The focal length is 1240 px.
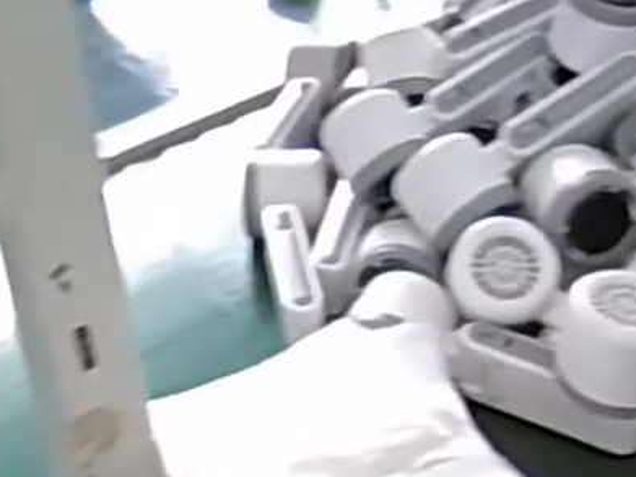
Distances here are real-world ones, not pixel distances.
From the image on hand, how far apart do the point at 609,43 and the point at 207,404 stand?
34.8 cm

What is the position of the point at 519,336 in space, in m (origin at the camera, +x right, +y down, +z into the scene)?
(0.107, 0.051, 0.658)

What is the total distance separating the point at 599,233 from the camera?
2.309 ft

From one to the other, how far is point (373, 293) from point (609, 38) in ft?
0.735

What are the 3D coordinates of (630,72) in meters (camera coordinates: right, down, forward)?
(0.183, -0.097, 0.718)

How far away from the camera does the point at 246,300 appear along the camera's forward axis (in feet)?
2.635

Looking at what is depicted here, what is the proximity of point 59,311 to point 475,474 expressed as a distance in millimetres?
206

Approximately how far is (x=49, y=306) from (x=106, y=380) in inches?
2.09

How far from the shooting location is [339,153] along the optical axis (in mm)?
794

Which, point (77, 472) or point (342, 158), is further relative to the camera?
point (342, 158)

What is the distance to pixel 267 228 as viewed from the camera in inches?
30.67

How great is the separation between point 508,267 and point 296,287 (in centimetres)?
12.9

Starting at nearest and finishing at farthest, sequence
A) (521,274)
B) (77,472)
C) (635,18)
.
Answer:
1. (77,472)
2. (521,274)
3. (635,18)

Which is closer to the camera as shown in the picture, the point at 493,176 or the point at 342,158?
the point at 493,176

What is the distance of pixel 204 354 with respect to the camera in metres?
0.794

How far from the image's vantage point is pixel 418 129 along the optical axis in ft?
2.546

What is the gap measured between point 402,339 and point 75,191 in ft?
0.668

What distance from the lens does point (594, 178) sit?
697 mm

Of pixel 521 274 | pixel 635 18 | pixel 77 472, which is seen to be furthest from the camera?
pixel 635 18

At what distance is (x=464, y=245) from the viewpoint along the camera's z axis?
683 millimetres

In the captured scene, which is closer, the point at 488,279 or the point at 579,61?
the point at 488,279

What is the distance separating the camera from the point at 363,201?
2.582 ft

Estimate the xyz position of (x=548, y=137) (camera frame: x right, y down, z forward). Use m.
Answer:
(0.134, -0.059, 0.716)
